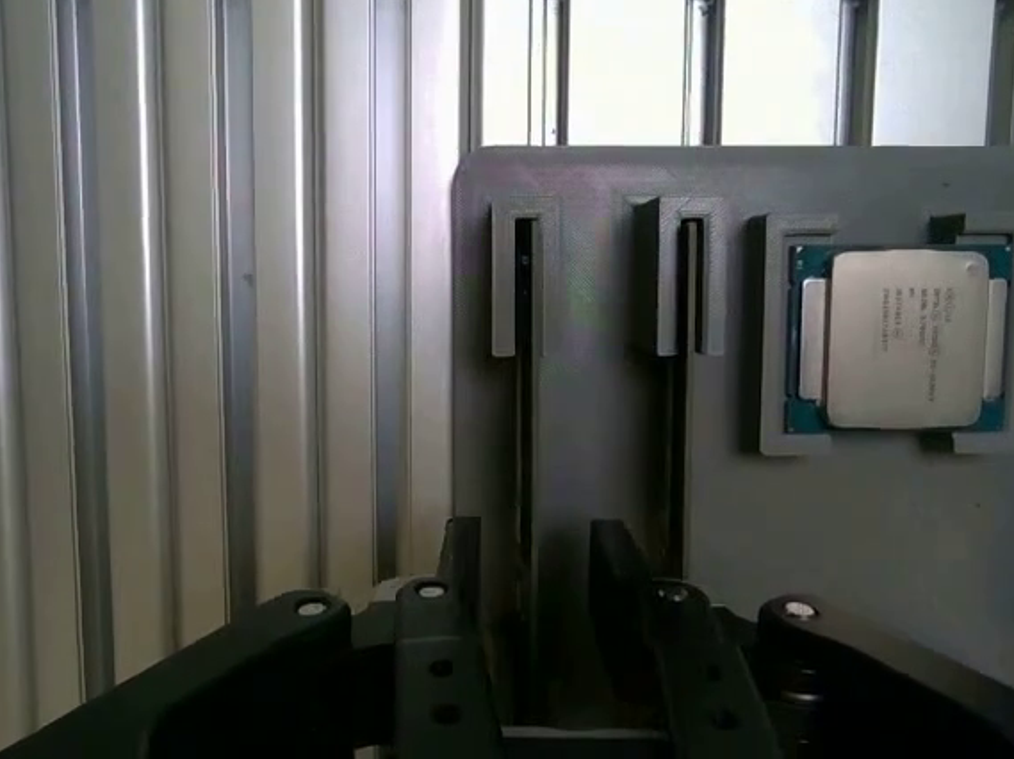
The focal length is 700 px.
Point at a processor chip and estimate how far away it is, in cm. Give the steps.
Pixel: (906, 337)
Opposite edges: (902, 429), (910, 249)
Apparent size = sqrt((910 - 902)^2 + (429 - 249)^2) = 180 px
Actual size: about 4.2 cm
Distance = focal length * actual size / apparent size = 700 * 4.2 / 180 = 16.3 cm
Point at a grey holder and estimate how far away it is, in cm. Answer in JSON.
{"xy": [587, 348], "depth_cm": 17.7}
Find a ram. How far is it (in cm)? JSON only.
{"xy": [523, 439], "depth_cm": 17.1}
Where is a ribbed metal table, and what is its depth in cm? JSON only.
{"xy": [177, 348], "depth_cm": 18.6}
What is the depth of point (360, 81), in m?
0.181
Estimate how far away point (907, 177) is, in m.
0.175
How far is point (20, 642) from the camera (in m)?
0.190
